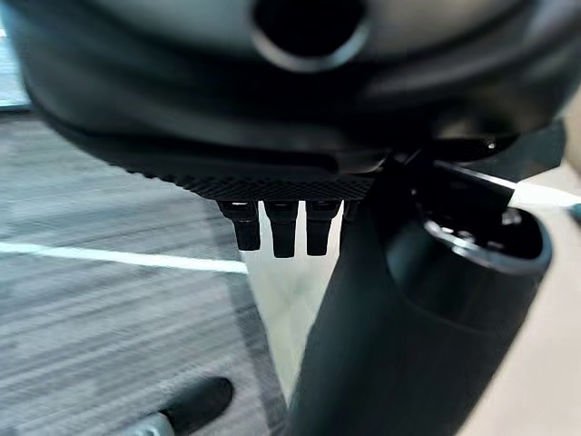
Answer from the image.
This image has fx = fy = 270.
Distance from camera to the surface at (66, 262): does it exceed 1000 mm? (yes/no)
No.
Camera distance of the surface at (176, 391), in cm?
53.3 cm.
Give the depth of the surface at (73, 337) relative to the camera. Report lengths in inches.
20.7 in.
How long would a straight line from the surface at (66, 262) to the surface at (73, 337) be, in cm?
17.1 cm.
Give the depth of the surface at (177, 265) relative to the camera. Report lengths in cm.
64.2 cm.
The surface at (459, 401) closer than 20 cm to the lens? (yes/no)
Yes.
